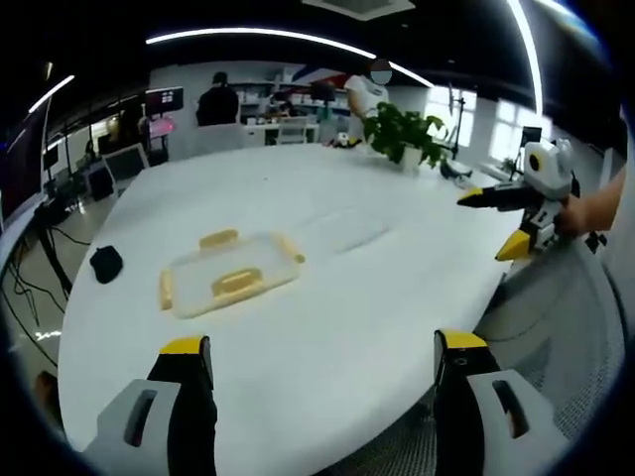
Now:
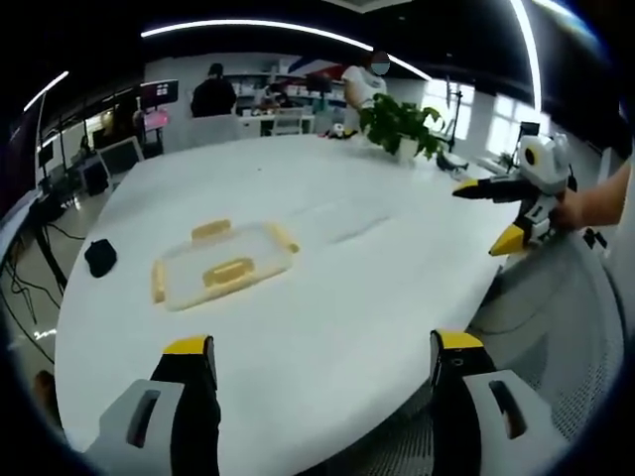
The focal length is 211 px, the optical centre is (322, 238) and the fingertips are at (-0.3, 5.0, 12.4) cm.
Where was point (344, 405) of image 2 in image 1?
[347, 413]
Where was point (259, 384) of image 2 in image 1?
[264, 391]
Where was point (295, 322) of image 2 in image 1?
[301, 331]
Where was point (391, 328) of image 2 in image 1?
[395, 338]
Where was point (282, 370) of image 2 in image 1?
[287, 378]
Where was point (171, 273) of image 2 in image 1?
[179, 281]
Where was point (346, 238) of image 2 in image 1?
[352, 248]
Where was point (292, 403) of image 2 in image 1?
[295, 410]
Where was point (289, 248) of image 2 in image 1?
[295, 259]
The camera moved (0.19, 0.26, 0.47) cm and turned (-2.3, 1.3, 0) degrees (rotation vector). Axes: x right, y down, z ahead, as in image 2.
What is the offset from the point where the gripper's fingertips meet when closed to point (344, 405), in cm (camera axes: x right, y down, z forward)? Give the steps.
In image 1: (347, 413)
Lens distortion: too large to triangulate
Depth by eye ≈ 13.4 cm
Right of the camera ≈ 1.8 cm
Down from the camera ≈ 13.8 cm
From the fingertips = (right, down, depth) - fingertips = (1.8, 13.8, 13.4) - (-0.3, 5.0, 12.4) = (2.1, 8.8, 1.0) cm
Is that point where the fingertips would close? no
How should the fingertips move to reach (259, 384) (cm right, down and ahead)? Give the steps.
In image 1: (264, 391)
Lens distortion: too large to triangulate
Depth by eye ≈ 14.2 cm
Right of the camera ≈ -5.4 cm
Down from the camera ≈ 12.4 cm
From the fingertips = (right, down, depth) - fingertips = (-5.4, 12.4, 14.2) - (-0.3, 5.0, 12.4) = (-5.1, 7.4, 1.8) cm
Is that point where the fingertips would close? no
